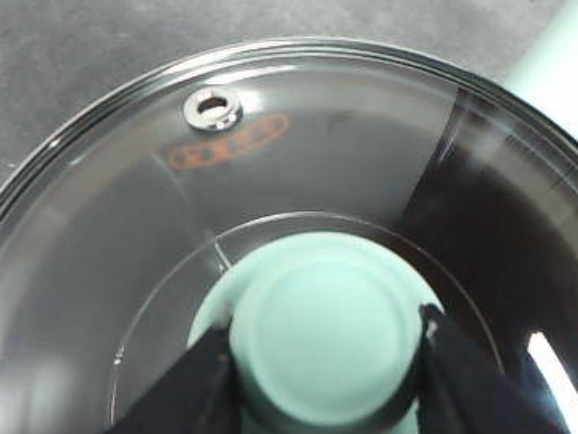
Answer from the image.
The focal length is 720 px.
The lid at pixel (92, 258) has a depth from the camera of 165 millimetres.
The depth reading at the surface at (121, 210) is 167 millimetres.
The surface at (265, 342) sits 112 millimetres from the camera.
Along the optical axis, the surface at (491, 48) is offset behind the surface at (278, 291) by 226 millimetres.
